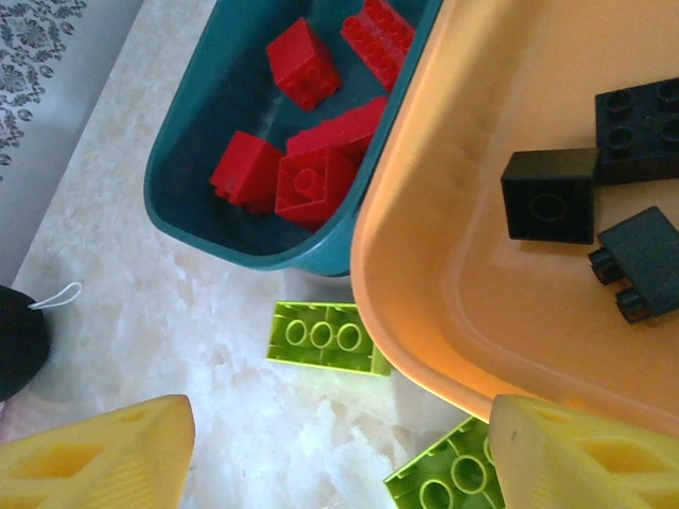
Of the spot at pixel 210,365 and the spot at pixel 661,297, the one with the larger depth is the spot at pixel 210,365.
Out of the orange tray at pixel 446,223 and the teal tray at pixel 191,207, the one further from the camera is the teal tray.
Looking through the camera, the spot at pixel 199,176 is about 27 cm away.
